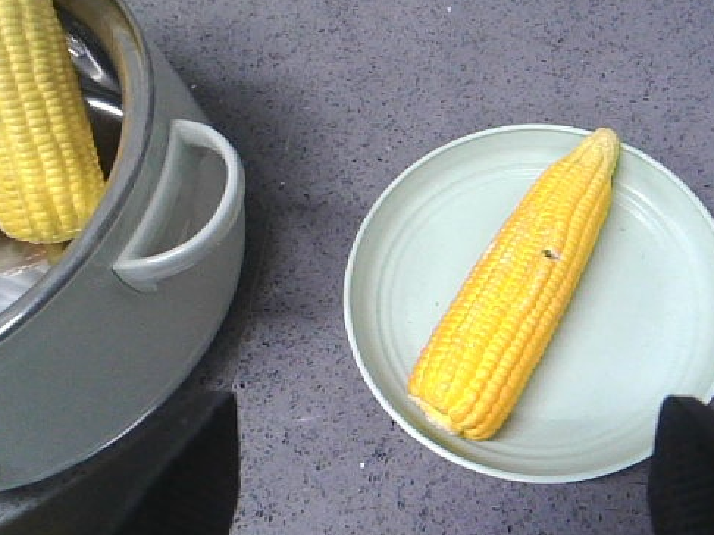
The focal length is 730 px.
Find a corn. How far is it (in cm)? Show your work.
Pixel: (476, 362)
Endpoints: (484, 254), (568, 302)
Apparent span = sqrt((568 - 484)^2 + (302 - 254)^2) = 97 px
Actual span ≈ 4.6 cm
Distance = focal length * actual span / apparent span = 730 * 4.6 / 97 = 34.6 cm
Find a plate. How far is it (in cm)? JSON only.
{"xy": [647, 332], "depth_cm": 37.0}
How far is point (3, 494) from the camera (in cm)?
36.4
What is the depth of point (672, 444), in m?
0.11
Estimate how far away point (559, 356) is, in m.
0.37
